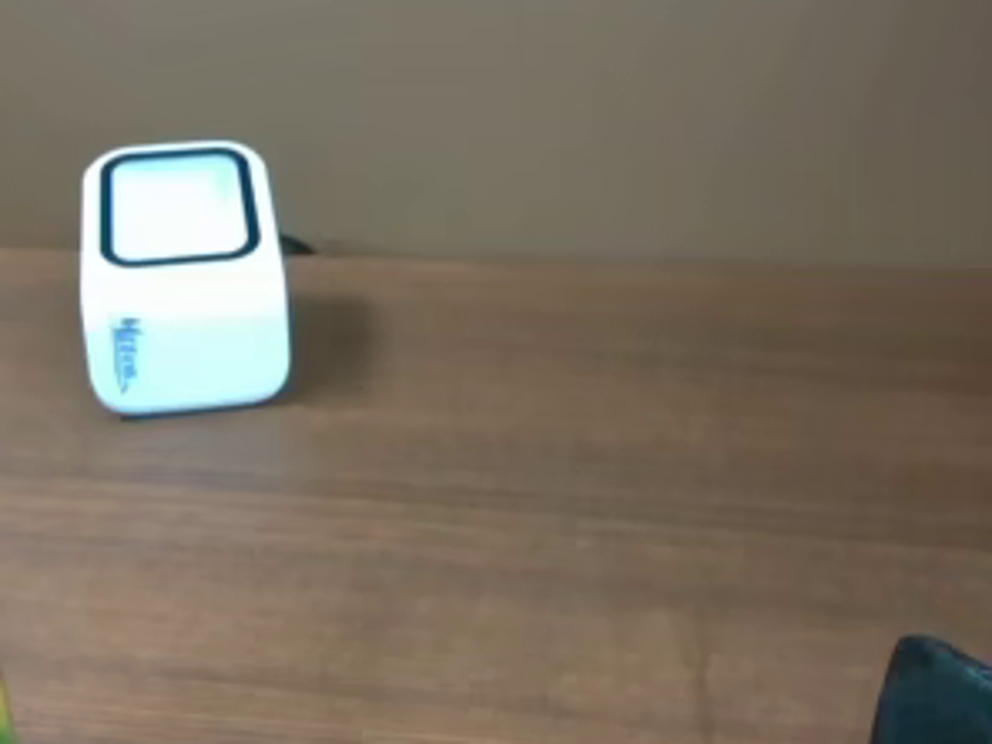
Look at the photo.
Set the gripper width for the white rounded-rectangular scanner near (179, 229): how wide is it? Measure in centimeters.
8.8 centimeters
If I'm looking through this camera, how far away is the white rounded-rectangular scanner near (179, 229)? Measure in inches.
19.8 inches
